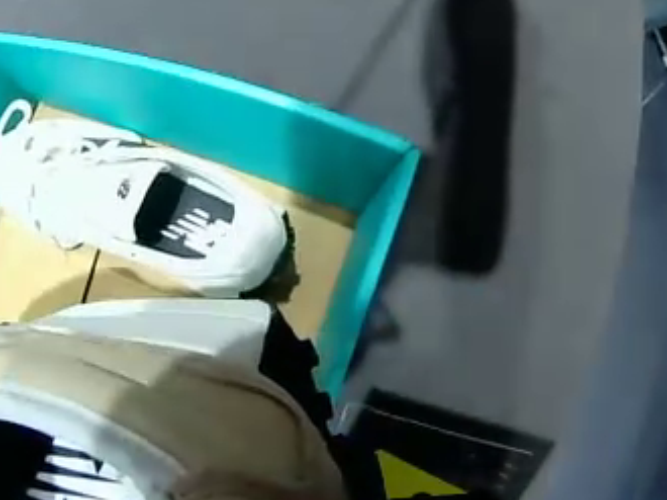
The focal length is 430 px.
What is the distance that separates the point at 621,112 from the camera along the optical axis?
421 millimetres

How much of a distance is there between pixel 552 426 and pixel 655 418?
1329mm

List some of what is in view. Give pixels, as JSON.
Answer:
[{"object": "shoe", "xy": [195, 420]}]

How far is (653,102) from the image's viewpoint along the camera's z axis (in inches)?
51.64

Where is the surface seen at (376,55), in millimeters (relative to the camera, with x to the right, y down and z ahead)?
(41, -195, 395)

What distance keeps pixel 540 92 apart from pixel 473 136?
0.110m

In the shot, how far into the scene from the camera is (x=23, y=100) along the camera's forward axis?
327mm

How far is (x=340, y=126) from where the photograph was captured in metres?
0.236

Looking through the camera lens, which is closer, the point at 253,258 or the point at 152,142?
the point at 253,258

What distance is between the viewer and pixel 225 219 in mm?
313

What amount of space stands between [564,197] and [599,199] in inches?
1.98

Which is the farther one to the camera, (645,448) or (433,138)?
(645,448)

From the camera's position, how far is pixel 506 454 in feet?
1.205

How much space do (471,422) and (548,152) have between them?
28.7cm

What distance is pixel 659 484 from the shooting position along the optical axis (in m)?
1.147

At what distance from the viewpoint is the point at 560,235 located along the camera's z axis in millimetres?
395

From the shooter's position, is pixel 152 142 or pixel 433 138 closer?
pixel 152 142

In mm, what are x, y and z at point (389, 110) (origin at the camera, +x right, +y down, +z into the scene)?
(51, -133, 390)
